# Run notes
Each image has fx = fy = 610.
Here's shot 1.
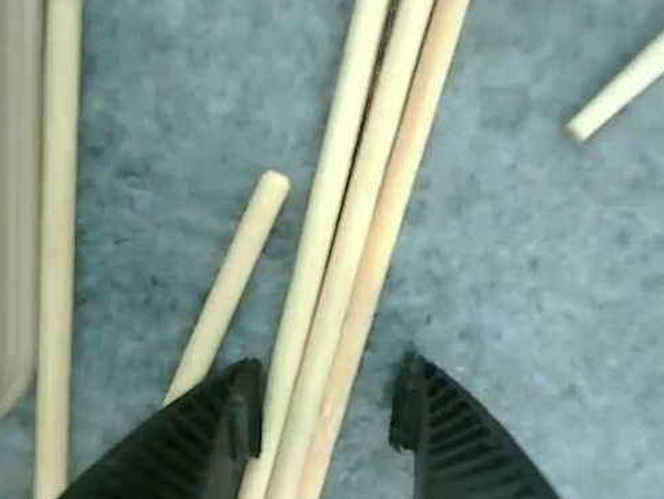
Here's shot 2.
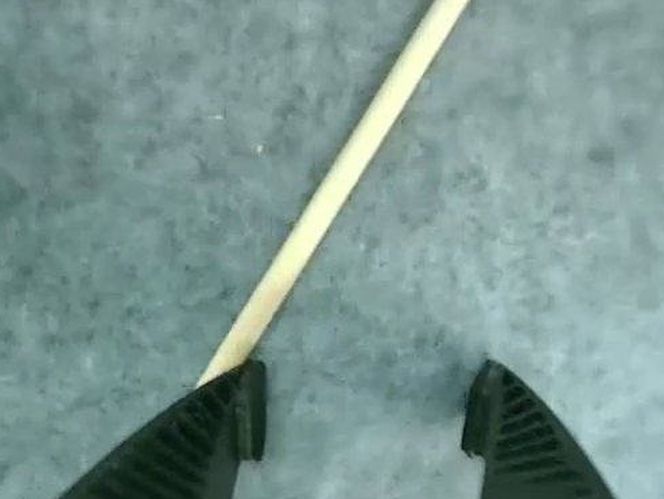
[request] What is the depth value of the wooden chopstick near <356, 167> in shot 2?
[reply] 11.9 cm
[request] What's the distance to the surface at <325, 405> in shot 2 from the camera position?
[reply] 11.9 cm
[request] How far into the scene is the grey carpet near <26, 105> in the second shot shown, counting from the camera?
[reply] 11.7 cm
